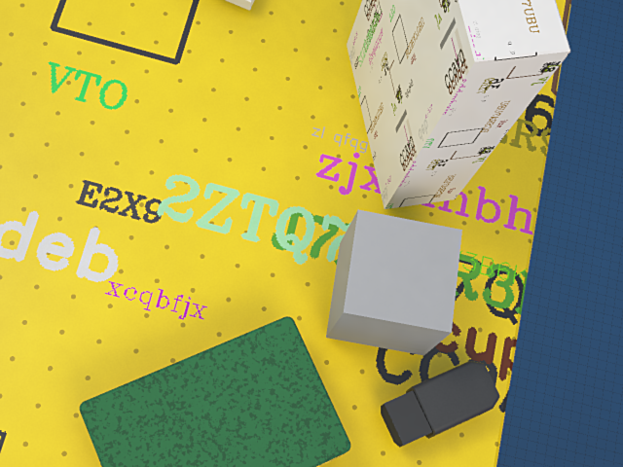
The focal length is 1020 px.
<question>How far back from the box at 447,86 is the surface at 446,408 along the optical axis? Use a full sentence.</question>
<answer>The depth of the surface at 446,408 exceeds that of the box at 447,86 by 2.8 in.</answer>
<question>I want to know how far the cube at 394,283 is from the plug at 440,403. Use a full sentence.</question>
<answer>As the crow flies, the cube at 394,283 to the plug at 440,403 is 2.5 in.</answer>
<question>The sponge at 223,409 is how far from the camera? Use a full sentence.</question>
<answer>From where the picture was taken, the sponge at 223,409 is about 17.7 in away.</answer>
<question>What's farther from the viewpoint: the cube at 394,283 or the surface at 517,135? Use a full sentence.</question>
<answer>Of the cube at 394,283 and the surface at 517,135, the more remote from the camera is the surface at 517,135.</answer>
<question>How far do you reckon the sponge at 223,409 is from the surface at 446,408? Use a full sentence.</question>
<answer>A string stretched from the sponge at 223,409 to the surface at 446,408 would measure 4.1 in.</answer>
